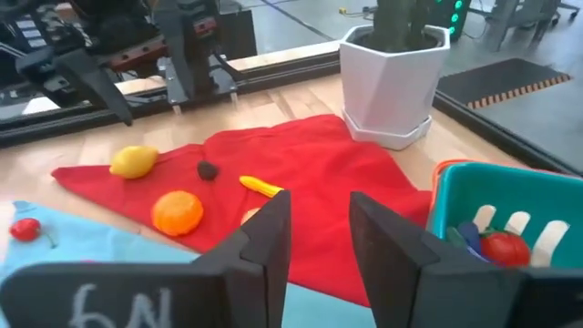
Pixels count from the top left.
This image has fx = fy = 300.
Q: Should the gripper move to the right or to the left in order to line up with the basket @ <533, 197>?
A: right
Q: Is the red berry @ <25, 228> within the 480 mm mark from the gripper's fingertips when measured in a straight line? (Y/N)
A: Y
